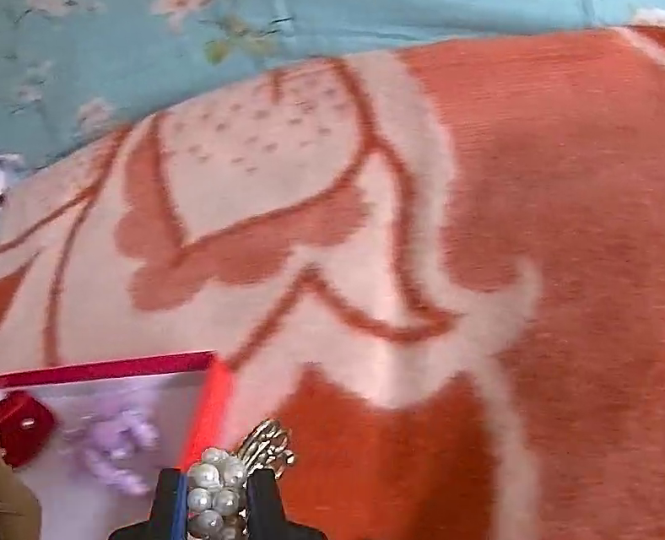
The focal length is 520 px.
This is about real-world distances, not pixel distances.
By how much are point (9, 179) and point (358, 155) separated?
45.7 centimetres

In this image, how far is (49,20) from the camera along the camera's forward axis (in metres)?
0.438

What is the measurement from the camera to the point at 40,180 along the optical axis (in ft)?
1.763

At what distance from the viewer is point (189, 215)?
42.5 centimetres

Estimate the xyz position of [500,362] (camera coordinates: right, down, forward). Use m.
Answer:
(0.092, 0.046, 0.269)

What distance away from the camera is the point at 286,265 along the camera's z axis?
360 mm

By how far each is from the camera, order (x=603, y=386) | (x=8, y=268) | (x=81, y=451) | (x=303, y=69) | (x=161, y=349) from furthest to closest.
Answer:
(x=8, y=268), (x=303, y=69), (x=161, y=349), (x=81, y=451), (x=603, y=386)

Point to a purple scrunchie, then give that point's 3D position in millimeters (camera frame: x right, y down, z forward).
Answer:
(117, 446), at (-116, 97, 256)

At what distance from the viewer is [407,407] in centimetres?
26.9

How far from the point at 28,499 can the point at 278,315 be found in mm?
198

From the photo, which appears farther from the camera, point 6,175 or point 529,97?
point 6,175

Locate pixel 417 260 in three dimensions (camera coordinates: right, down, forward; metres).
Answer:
(0.056, -0.007, 0.341)

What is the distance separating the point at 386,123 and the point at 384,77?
0.128 ft

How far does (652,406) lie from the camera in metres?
0.205

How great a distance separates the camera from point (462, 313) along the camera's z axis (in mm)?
302

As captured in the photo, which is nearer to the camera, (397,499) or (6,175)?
(397,499)

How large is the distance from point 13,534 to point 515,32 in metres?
0.501

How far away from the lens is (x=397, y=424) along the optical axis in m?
0.261
